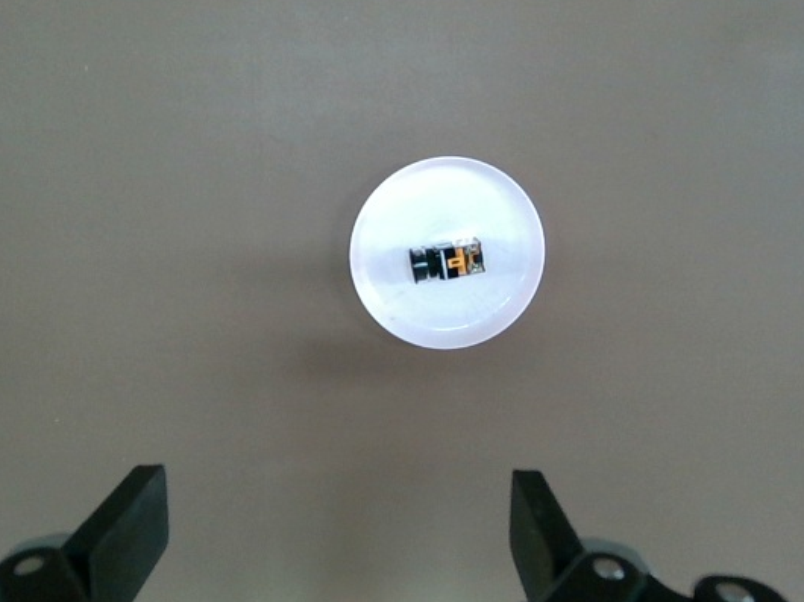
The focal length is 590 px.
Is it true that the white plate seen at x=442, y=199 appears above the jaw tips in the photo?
Yes.
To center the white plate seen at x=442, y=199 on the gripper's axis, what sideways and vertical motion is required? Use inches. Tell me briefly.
It's 2.8 inches right and 3.2 inches up.
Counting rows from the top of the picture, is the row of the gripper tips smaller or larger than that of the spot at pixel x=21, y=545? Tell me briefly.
The row number is smaller for the gripper tips.
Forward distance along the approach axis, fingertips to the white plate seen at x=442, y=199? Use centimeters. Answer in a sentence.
The approach depth from the fingertips to the white plate seen at x=442, y=199 is about 41.1 centimeters.
